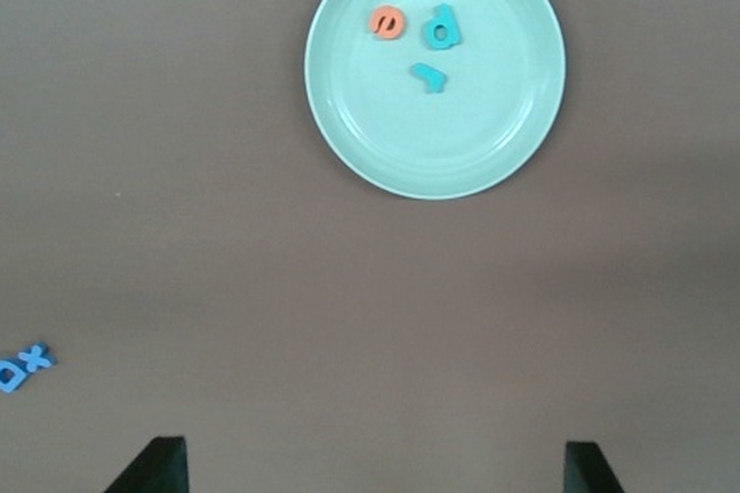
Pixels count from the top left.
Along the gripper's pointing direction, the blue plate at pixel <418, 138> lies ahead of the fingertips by 37.3 centimetres.
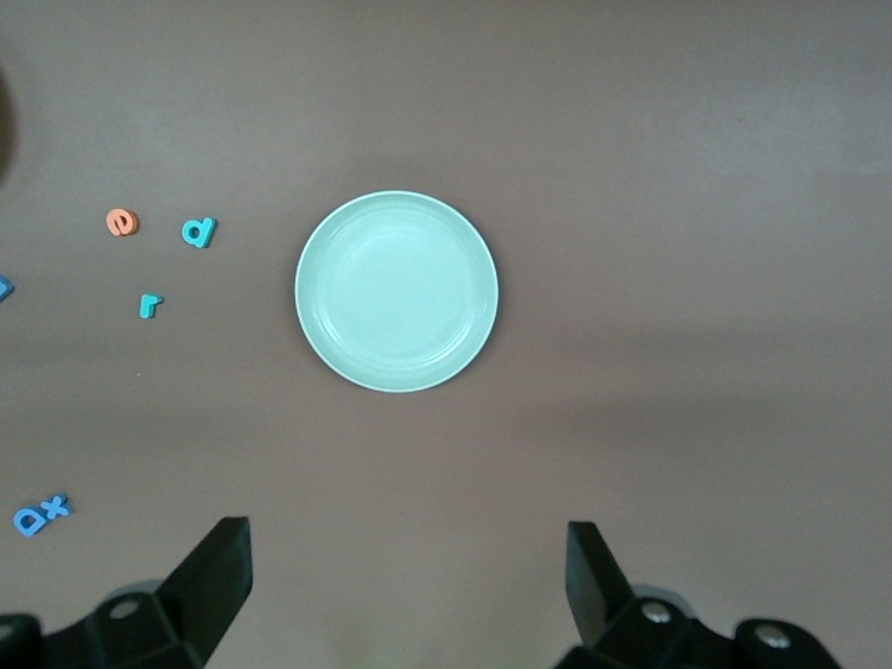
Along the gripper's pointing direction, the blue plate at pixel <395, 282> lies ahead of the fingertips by 39.5 centimetres.
